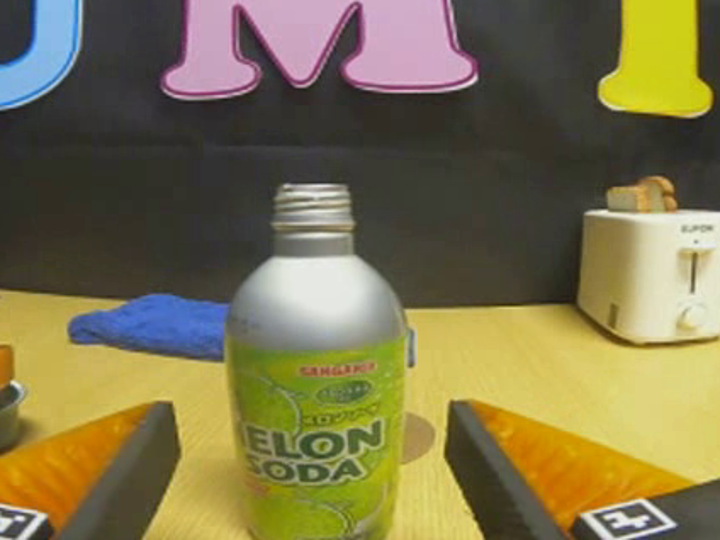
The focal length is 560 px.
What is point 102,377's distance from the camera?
1.434 ft

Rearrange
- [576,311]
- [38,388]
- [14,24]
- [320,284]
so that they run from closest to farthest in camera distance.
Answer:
[320,284] < [38,388] < [14,24] < [576,311]

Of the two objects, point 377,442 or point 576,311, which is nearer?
point 377,442

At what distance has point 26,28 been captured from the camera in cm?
53.2

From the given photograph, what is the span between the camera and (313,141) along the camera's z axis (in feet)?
2.078

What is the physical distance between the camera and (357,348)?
0.615 ft

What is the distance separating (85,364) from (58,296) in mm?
276

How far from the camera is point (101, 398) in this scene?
0.392 meters

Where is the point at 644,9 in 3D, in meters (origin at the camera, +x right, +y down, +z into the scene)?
(0.390, -0.375, 0.570)

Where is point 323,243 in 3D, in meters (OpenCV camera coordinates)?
(-0.013, -0.011, 0.196)

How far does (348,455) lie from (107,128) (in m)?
0.587

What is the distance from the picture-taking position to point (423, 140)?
2.101 feet

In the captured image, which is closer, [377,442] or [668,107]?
[377,442]

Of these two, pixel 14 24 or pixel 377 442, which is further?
pixel 14 24

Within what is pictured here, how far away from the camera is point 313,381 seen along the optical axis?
0.607 ft

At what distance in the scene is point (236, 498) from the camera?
272 mm

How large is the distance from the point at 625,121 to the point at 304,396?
638mm

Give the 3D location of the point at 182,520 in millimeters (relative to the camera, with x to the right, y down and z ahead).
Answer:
(-88, 151, 244)

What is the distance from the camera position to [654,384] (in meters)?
0.437

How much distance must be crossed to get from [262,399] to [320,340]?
0.035 meters

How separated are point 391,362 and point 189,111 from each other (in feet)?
1.746

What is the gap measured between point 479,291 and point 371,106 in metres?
0.315

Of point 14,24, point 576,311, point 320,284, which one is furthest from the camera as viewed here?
point 576,311
